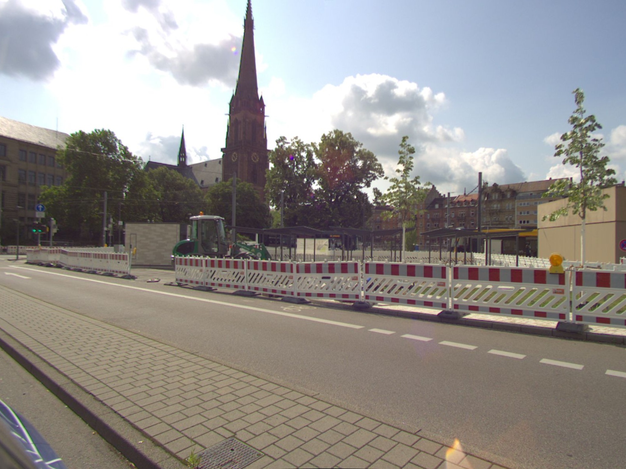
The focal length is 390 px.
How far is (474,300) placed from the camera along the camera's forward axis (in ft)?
39.4

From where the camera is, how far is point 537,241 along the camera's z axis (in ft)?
109

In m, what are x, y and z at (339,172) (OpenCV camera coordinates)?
(4.48, -10.10, 65.76)

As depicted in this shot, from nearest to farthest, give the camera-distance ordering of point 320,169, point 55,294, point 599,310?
point 599,310 → point 55,294 → point 320,169

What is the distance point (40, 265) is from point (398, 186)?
85.5 feet

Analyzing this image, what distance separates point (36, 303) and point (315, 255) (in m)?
22.3

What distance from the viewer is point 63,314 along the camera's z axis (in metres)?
7.55

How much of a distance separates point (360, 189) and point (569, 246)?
43.3 metres

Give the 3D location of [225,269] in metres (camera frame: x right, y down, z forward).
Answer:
(-2.84, 1.10, 12.80)

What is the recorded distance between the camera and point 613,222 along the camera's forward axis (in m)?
18.8

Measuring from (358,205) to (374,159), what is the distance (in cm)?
788

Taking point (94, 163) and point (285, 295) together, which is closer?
point (285, 295)

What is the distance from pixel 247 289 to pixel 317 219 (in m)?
50.9

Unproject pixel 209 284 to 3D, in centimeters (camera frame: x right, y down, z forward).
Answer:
(-349, 165, 1338)

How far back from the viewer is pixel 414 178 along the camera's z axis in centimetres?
1555

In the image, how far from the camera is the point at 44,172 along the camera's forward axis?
79240 mm

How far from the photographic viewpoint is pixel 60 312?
25.5ft

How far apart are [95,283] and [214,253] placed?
15.4 ft

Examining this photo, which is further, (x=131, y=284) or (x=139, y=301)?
(x=131, y=284)

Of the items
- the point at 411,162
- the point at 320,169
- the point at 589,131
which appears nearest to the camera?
the point at 589,131

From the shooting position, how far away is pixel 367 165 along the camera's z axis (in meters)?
63.2

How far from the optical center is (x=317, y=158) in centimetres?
6427

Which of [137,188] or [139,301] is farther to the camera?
[137,188]
